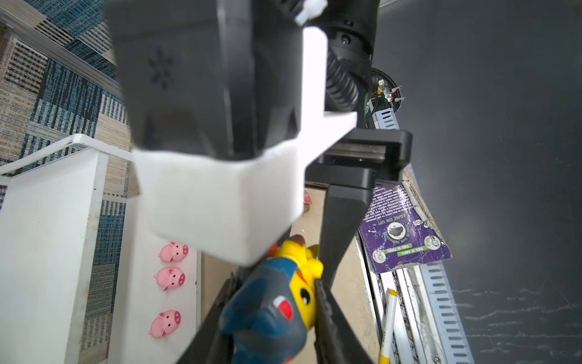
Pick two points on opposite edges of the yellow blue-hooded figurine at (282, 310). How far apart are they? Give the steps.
Real size ≈ 3.1 cm
Edge pixels: (243, 282), (309, 329)
Size in the image = √((309 − 243)² + (329 − 282)²) = 81 px
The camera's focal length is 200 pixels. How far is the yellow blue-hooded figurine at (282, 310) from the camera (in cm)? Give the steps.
Distance from the camera = focal length × real size ÷ size in the image = 200 × 3.1 ÷ 81 = 7.7 cm
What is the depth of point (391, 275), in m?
0.40
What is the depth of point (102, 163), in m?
0.24
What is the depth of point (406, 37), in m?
0.50
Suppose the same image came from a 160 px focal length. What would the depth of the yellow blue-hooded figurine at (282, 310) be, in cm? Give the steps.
Distance from the camera = focal length × real size ÷ size in the image = 160 × 3.1 ÷ 81 = 6.1 cm
